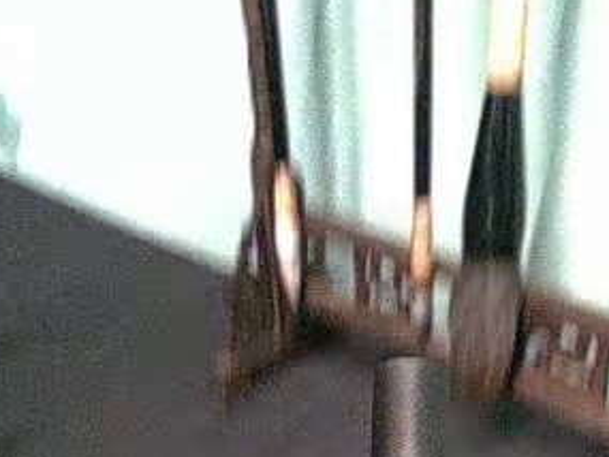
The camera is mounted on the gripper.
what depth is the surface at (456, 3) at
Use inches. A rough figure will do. 16 inches or so.
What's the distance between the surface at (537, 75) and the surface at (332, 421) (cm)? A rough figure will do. Best guess: 21 centimeters.
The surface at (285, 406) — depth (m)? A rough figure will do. The camera is 0.46 meters from the surface at (285, 406).
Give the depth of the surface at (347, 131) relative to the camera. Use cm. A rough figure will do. Somewhere near 49 centimeters.
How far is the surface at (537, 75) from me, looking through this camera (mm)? Depth: 378 millimeters.
